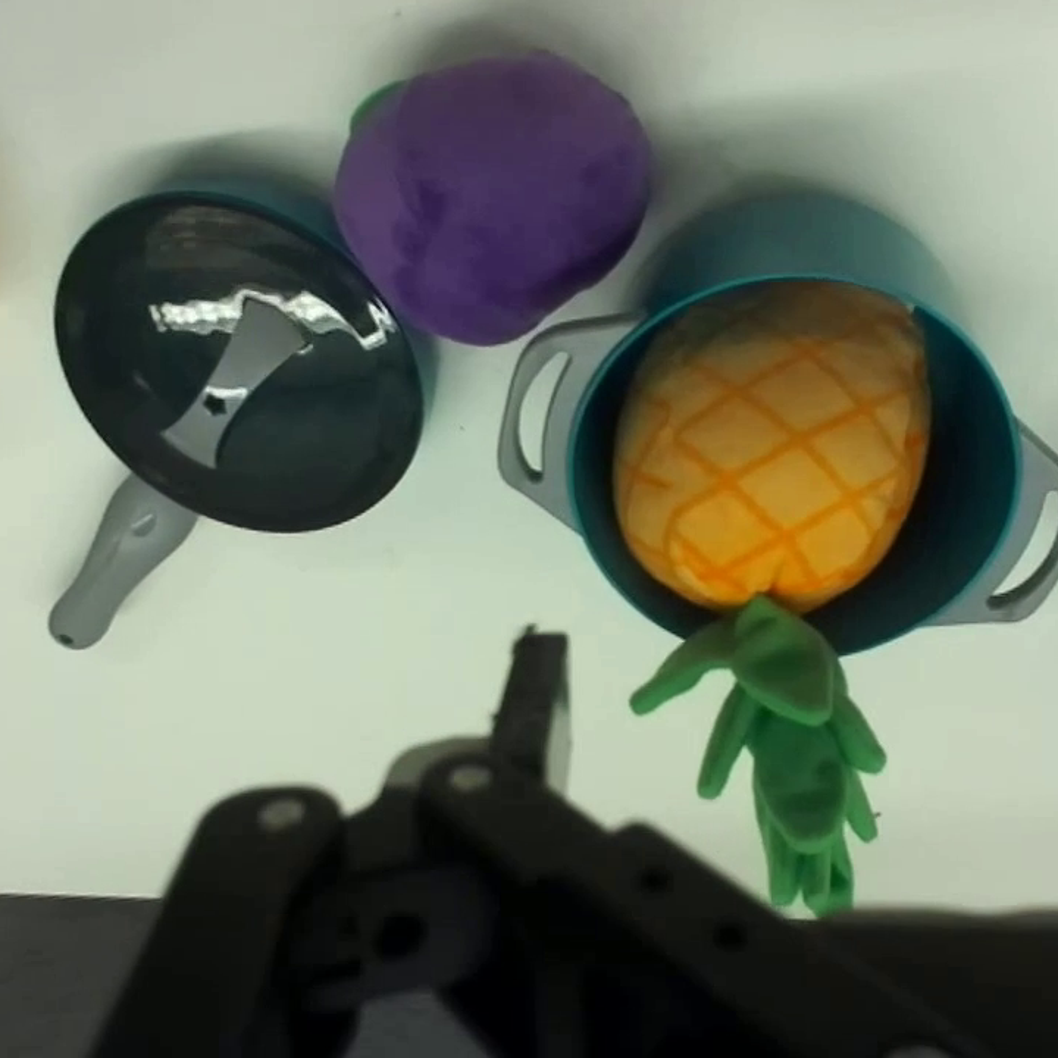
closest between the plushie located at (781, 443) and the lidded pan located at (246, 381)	The plushie
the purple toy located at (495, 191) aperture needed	7.9 centimetres
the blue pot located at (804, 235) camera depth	27.0 centimetres
